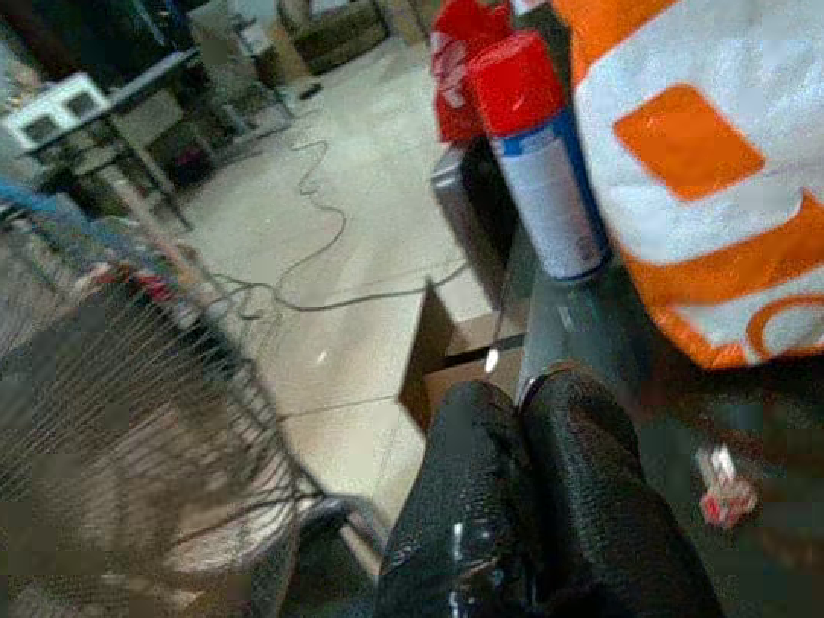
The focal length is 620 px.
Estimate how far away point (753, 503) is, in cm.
30.9
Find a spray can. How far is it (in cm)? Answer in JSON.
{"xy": [546, 160], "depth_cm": 44.6}
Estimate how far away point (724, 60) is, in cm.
25.6
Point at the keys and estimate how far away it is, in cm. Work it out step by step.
Position in the image: (722, 487)
Opposite edges: (706, 487), (753, 484)
Size in pixels = sqrt((753 - 706)^2 + (487 - 484)^2) = 47 px
Actual size ≈ 2.3 cm
Depth = focal length * actual size / size in pixels = 620 * 2.3 / 47 = 30.3 cm
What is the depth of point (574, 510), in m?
0.065
